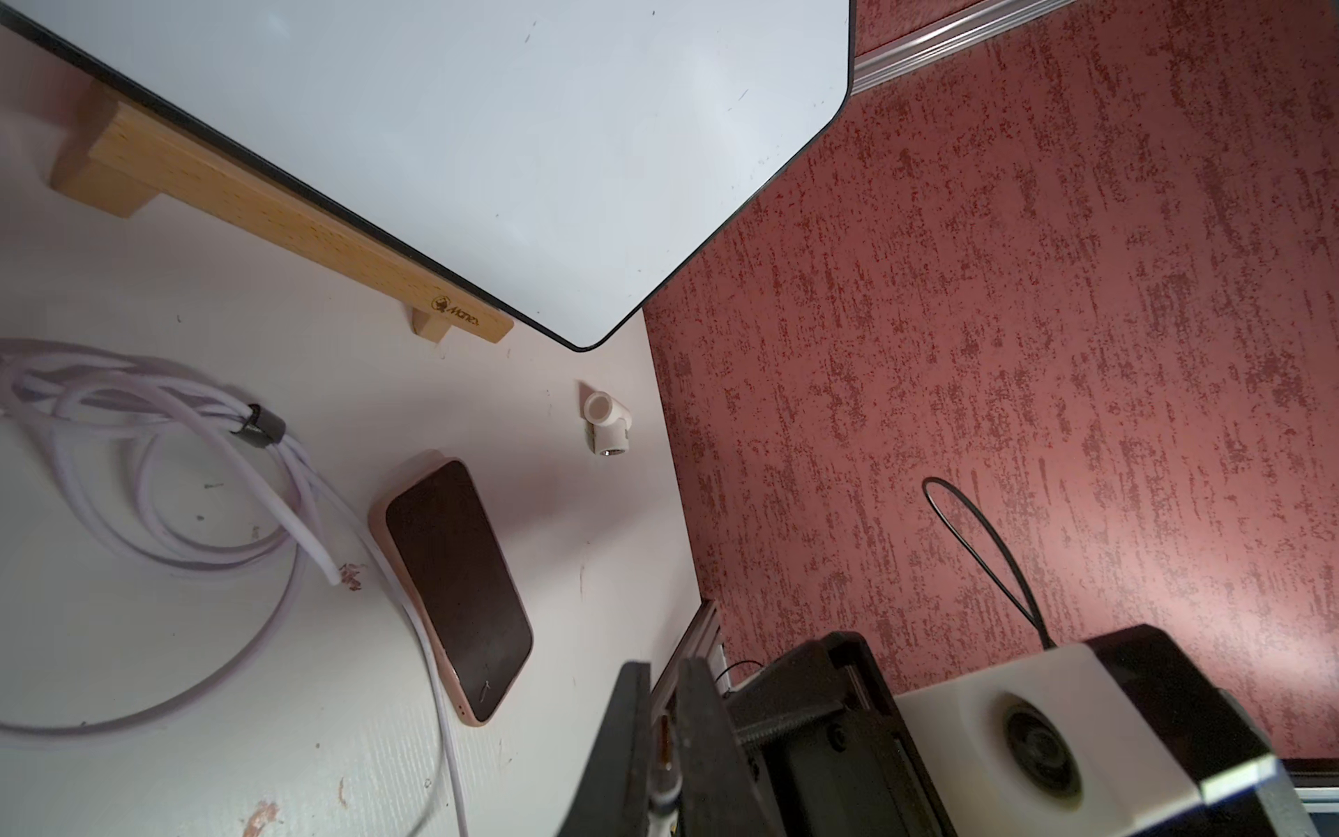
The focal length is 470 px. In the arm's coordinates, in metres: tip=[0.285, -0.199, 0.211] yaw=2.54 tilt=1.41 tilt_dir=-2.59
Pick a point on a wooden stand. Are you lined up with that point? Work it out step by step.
Wooden stand: at (127, 158)
Spot straight below the gripper: (103, 728)
Error right in the picture ≈ -0.097 m, after correcting for the viewing angle (in raw pixels, the point is right of the landing spot)
Error up in the picture ≈ 0.137 m
Picture right, in the arm's axes = (cos(yaw), sin(yaw)) = (cos(2.54), sin(2.54)) = (-0.824, 0.566)
Picture up, in the arm's axes = (-sin(yaw), cos(yaw)) = (-0.566, -0.824)
Move = error right × picture right + error up × picture up = -0.097 × (-0.824, 0.566) + 0.137 × (-0.566, -0.824) = (0.002, -0.168) m
Target = tip + move = (0.285, -0.199) + (0.002, -0.168) = (0.287, -0.367) m
Length of the move = √(0.002² + (-0.168)²) = 0.168 m
Lined up (within 0.02 m)? 0.168 ≥ 0.02, so no
